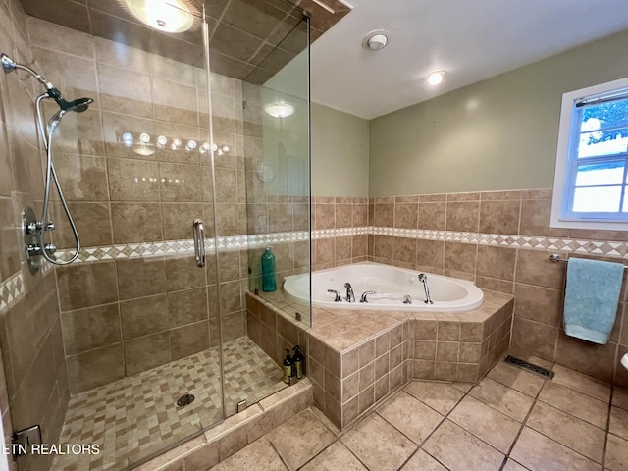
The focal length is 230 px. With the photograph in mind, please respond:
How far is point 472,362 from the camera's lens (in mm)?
1611

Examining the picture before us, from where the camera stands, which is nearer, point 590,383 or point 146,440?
point 146,440

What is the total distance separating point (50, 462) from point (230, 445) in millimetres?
796

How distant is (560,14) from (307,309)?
2317 mm

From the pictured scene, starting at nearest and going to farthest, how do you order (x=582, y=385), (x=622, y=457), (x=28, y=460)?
1. (x=28, y=460)
2. (x=622, y=457)
3. (x=582, y=385)

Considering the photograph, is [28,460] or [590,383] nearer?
[28,460]

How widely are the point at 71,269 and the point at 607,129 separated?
3.65 meters

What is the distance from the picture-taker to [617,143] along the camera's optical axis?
157 centimetres

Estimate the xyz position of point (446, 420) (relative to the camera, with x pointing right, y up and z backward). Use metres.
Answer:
(0.77, -1.07, -1.35)

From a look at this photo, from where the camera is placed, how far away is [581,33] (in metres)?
1.47

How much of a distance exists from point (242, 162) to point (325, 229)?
3.67 feet

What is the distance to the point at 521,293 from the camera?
76.4 inches

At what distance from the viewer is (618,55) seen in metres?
1.47

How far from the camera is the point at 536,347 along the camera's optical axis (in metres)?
1.91

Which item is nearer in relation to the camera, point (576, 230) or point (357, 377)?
point (357, 377)

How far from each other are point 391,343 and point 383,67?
2070mm

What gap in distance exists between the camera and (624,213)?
1560 mm

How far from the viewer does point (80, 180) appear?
4.81 feet

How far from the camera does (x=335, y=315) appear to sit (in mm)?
1706

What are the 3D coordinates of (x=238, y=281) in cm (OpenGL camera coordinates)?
(-69, -42, -215)

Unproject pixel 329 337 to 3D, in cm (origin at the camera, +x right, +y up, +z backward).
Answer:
(9, -62, -143)

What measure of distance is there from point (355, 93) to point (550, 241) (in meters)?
2.07

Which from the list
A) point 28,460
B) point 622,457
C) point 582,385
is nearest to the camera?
point 28,460
